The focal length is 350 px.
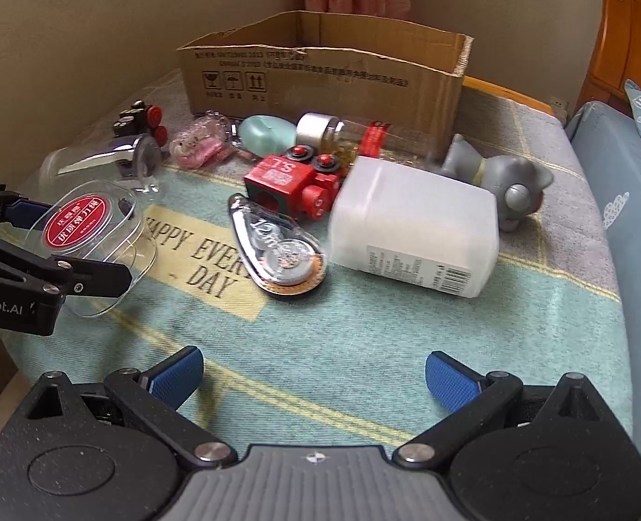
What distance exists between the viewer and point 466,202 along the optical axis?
170 millimetres

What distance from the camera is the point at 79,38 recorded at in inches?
10.60

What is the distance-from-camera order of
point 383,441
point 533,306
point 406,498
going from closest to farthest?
point 406,498 < point 383,441 < point 533,306

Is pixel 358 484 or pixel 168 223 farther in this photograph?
pixel 168 223

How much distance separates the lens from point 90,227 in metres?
0.160

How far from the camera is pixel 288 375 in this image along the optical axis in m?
0.151

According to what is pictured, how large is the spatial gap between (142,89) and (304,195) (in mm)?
362

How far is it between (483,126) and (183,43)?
1.500ft

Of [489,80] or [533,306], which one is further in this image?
[489,80]

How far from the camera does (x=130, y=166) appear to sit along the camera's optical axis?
0.681ft

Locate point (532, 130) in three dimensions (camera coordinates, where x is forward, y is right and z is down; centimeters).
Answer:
(33.1, 24.9, -15.5)

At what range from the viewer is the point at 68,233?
0.156 metres

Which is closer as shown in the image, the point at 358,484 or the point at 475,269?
the point at 358,484

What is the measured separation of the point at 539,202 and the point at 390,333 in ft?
0.435

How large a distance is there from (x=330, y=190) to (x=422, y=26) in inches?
13.25

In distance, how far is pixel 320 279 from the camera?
180 millimetres

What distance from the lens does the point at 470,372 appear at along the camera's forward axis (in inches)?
4.08

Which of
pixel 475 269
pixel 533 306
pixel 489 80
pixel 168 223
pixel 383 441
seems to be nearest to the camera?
pixel 383 441

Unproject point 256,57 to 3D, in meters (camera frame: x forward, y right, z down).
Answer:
(0.247, -0.052, -0.168)

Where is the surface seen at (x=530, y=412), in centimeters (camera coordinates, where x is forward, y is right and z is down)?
(7.8, 6.0, 4.3)

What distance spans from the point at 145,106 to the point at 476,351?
0.299 m

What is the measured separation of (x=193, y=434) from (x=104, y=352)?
0.129 metres

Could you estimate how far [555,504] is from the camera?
0.113ft
